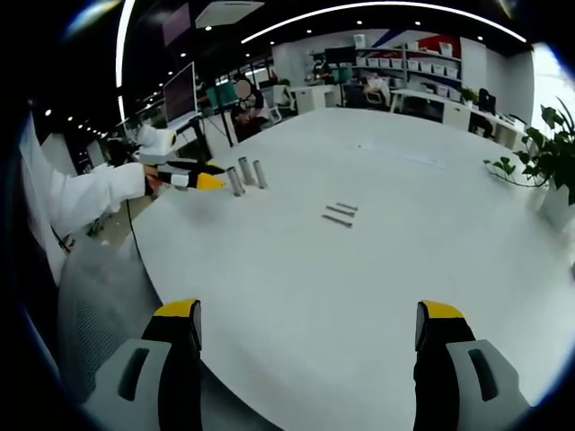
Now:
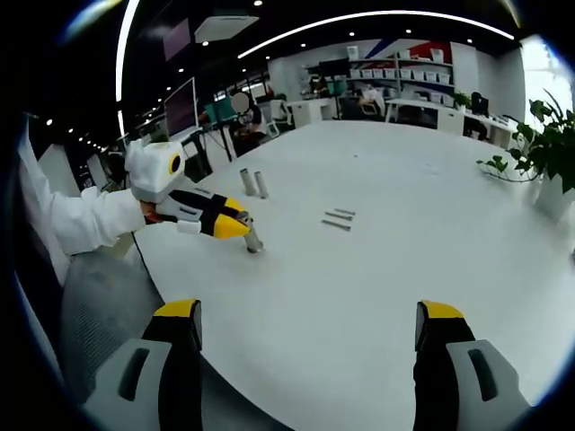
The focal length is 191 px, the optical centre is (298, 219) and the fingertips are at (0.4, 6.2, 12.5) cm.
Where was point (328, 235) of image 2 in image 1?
[329, 231]
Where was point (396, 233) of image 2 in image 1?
[399, 232]
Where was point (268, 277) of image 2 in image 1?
[265, 271]
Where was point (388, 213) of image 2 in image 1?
[391, 209]
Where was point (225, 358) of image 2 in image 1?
[220, 357]
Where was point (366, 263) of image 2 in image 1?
[366, 263]
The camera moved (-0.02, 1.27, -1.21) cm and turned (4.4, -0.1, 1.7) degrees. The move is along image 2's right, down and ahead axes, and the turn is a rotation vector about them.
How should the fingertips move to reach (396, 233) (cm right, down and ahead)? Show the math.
Same point in image 1: (399, 232)
Lens distortion: too large to triangulate
Depth by eye ≈ 27.0 cm
Right of the camera ≈ 15.3 cm
Down from the camera ≈ 2.2 cm
From the fingertips = (right, down, depth) - fingertips = (15.3, 2.2, 27.0) - (0.4, 6.2, 12.5) = (14.9, -4.0, 14.5) cm
If I closed now, would that point be between the fingertips? no
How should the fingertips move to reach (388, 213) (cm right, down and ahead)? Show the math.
Same point in image 1: (391, 209)
Lens distortion: small
Corrected for the turn = (391, 209) rotated by (-4.4, 0.1, -1.7) degrees = (391, 221)
Disparity in y = 221 - 213 = 8 px, too small to triangulate
Depth by eye ≈ 31.1 cm
Right of the camera ≈ 15.8 cm
Down from the camera ≈ -1.1 cm
From the fingertips = (right, down, depth) - fingertips = (15.8, -1.1, 31.1) - (0.4, 6.2, 12.5) = (15.4, -7.3, 18.6) cm
If I closed now, would that point be between the fingertips? no
